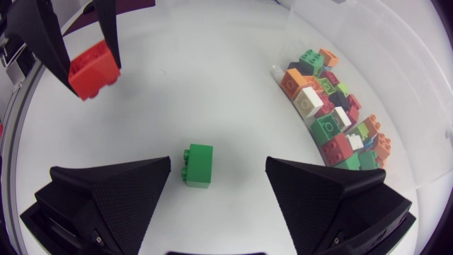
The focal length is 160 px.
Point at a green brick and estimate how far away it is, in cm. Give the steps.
Location: (199, 165)
Edge pixels: (186, 165), (212, 167)
Size in the image = √((212 − 186)² + (167 − 165)²) = 26 px
Real size ≈ 2.1 cm
Distance from the camera = focal length × real size ÷ size in the image = 160 × 2.1 ÷ 26 = 12.9 cm
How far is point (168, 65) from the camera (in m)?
0.225
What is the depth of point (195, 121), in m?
0.179
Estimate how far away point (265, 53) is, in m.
0.283
